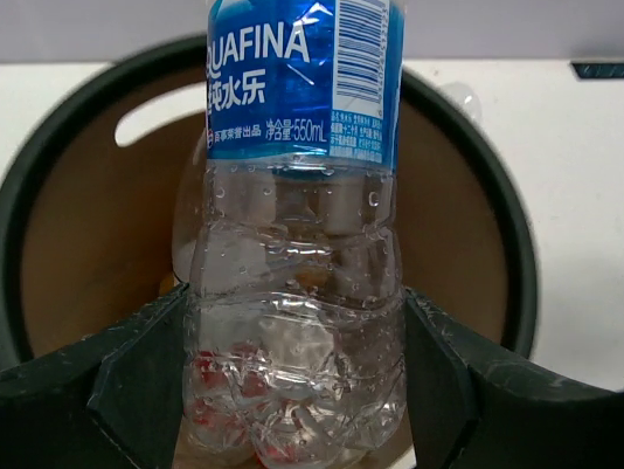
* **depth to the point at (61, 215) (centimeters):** 18.2
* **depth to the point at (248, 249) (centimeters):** 12.5
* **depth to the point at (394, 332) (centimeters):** 13.2
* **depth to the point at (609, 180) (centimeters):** 54.1
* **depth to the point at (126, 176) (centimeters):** 20.9
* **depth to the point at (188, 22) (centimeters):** 46.5
